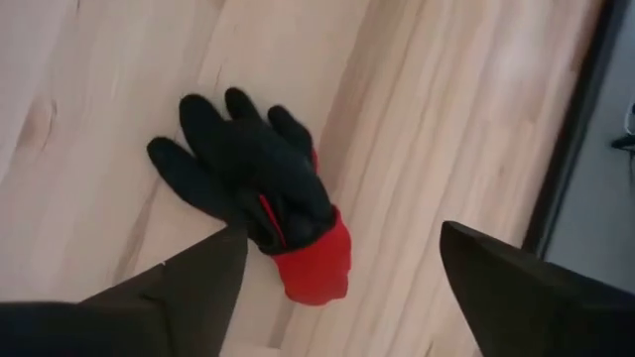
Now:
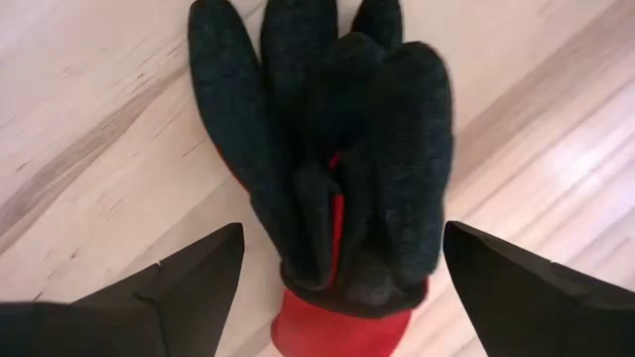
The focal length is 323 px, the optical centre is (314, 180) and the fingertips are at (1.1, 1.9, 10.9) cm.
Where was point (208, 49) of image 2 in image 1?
[165, 162]
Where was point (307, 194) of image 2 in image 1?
[247, 204]
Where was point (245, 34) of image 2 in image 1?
[178, 147]
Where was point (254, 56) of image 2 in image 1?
[189, 154]
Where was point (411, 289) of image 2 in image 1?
[323, 219]
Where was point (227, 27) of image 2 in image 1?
[168, 148]
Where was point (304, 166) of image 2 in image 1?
[239, 192]
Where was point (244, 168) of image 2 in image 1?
[213, 209]
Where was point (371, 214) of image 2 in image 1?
[281, 195]
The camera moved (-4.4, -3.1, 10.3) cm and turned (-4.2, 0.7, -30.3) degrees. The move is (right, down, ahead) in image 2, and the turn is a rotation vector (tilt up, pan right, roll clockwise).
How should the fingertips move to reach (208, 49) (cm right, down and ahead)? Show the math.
Same point in image 1: (165, 162)
Lens distortion: small
Without the rotation = (165, 162) rotated by (4.2, -0.7, 30.3) degrees = (194, 63)
Disparity in x = 194 - 208 = -14 px
Pixels from centre = 194 - 314 = -120 px
Depth = (focal length * move right - pixels from centre * move ahead) / disparity = (323 * (-4.4) - (-120) * 10.3) / (-14) = (-1421.2 - (-1236)) / (-14) = -185.2 / (-14) = 13.2 cm
Right of the camera = (x - centre x) * depth / focal length = (208 - 314) * 13.2 / 323 = -4.3 cm
Down from the camera = (y - centre y) * depth / focal length = (49 - 180) * 13.2 / 323 = -5.4 cm
Offset = (right, down, depth) - fingertips = (-4.3, -5.4, 13.2) - (1.1, 1.9, 10.9) = (-5.4, -7.3, 2.3) cm
Between the fingers? no
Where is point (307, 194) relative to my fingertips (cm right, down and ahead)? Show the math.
Same point in image 1: (247, 204)
Lens distortion: small
Without the rotation = (247, 204) rotated by (4.2, -0.7, 30.3) degrees = (246, 143)
Disparity in x = 246 - 307 = -61 px
Pixels from centre = 246 - 314 = -68 px
Depth = (focal length * move right - pixels from centre * move ahead) / disparity = (323 * (-4.4) - (-68) * 10.3) / (-61) = (-1421.2 - (-700.4)) / (-61) = -720.8 / (-61) = 11.8 cm
Right of the camera = (x - centre x) * depth / focal length = (307 - 314) * 11.8 / 323 = -0.3 cm
Down from the camera = (y - centre y) * depth / focal length = (194 - 180) * 11.8 / 323 = 0.5 cm
Offset = (right, down, depth) - fingertips = (-0.3, 0.5, 11.8) - (1.1, 1.9, 10.9) = (-1.4, -1.4, 0.9) cm
Between the fingers? maybe
